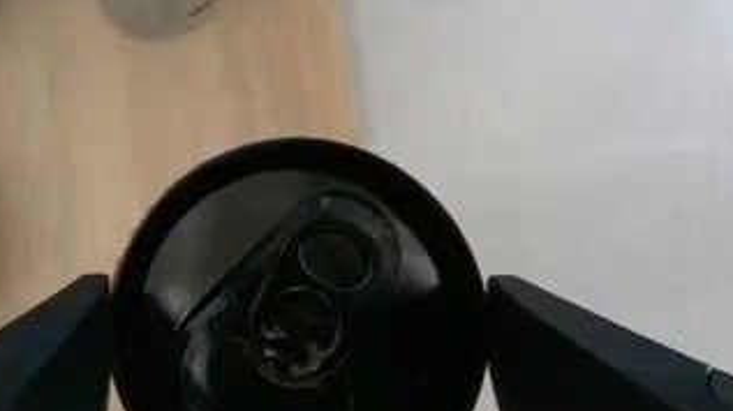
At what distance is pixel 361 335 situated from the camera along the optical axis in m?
0.115

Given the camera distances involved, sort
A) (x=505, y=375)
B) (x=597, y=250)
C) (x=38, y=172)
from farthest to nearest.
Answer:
(x=597, y=250) → (x=38, y=172) → (x=505, y=375)

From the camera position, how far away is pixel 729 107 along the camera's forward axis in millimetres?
358

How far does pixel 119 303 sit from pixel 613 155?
28.3 cm

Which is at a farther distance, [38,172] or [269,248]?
[38,172]

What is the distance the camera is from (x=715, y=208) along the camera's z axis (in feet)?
1.162

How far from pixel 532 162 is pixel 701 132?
0.250 ft

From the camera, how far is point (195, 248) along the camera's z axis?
111 mm

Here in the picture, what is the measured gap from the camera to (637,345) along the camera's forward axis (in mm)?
90

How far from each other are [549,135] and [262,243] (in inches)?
9.93

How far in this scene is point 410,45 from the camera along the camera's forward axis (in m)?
0.332

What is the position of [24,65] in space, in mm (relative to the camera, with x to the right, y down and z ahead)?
(-127, -52, 261)

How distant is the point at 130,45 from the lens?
0.268 metres

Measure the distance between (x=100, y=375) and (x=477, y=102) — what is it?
267 millimetres

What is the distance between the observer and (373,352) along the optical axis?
0.115m

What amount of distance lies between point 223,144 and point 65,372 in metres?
0.200

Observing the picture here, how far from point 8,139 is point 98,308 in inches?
7.90

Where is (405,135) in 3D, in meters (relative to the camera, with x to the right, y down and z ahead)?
(0.015, -0.030, 0.330)

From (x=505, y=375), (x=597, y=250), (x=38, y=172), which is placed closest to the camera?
(x=505, y=375)

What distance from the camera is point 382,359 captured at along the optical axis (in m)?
0.115

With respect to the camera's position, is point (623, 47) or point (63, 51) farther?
point (623, 47)

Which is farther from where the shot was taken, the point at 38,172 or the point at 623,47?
the point at 623,47

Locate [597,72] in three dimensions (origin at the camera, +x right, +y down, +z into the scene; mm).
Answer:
(99, -59, 350)
